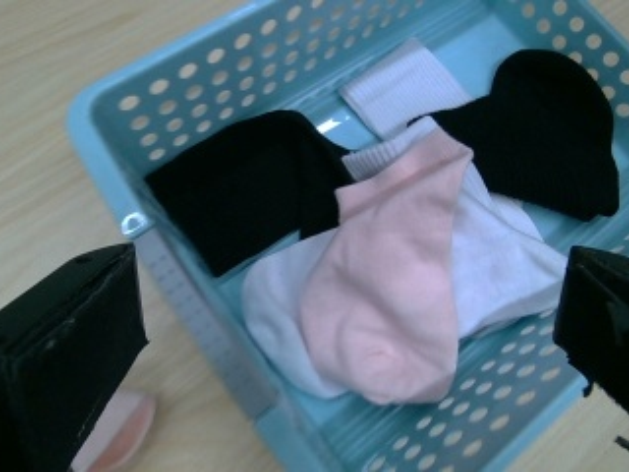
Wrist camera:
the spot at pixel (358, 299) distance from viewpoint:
21.4 centimetres.
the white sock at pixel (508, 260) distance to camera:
22.2 centimetres.
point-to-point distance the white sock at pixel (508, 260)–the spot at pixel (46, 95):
28.5 centimetres.
